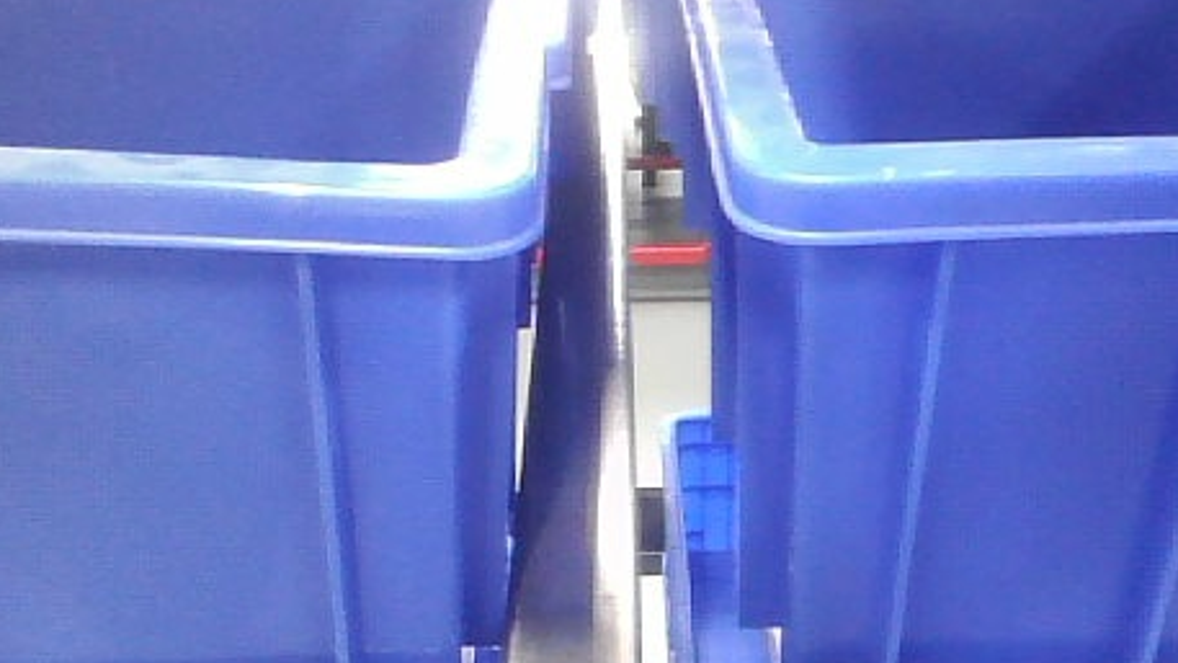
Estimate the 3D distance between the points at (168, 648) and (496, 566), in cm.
8.8
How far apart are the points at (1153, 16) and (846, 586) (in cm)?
51.6
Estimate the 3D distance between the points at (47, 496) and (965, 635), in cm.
23.4
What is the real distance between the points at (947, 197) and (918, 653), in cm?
13.6
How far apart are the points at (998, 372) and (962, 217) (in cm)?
5.1
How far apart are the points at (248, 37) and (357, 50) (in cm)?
4.8
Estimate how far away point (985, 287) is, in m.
0.280
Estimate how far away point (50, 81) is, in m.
0.572
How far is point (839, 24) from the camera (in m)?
0.690
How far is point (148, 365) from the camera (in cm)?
28.7
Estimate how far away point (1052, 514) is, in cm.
31.7
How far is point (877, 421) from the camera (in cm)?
29.8
